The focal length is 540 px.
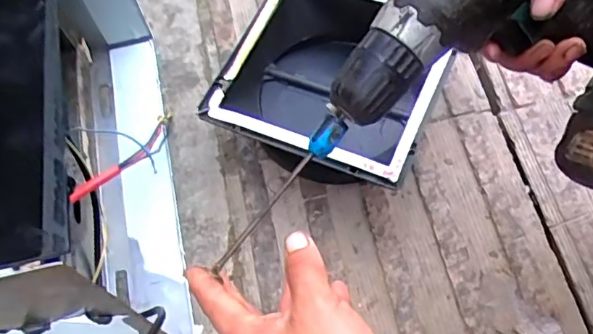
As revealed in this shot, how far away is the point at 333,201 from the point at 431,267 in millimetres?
120

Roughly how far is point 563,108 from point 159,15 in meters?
0.53

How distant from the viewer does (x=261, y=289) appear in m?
0.54

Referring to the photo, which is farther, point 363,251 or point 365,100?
point 363,251

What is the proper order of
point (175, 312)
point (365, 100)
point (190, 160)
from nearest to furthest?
point (365, 100) → point (175, 312) → point (190, 160)

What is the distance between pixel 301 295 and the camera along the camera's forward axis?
256 mm

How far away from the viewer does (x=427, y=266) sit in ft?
1.75

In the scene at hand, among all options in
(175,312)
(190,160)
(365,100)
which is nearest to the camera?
(365,100)

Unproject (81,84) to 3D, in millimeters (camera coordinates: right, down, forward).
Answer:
(-259, -99, 654)

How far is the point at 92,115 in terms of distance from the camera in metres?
0.65

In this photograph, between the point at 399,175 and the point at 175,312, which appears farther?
the point at 175,312

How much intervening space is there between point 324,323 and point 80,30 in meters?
0.57

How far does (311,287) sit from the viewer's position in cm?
25.6

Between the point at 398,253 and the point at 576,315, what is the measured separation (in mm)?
168

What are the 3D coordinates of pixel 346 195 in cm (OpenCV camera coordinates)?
(5.3, 3.0, 57.2)

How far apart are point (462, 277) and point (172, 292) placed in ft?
0.94

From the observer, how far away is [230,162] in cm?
61.6

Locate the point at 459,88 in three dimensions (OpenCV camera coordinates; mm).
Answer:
(180, -87, 601)

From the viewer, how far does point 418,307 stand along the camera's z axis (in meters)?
0.51

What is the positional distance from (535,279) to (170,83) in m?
0.47

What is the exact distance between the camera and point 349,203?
570 mm

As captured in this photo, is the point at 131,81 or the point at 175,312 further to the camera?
the point at 131,81

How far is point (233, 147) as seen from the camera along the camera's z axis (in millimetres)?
624
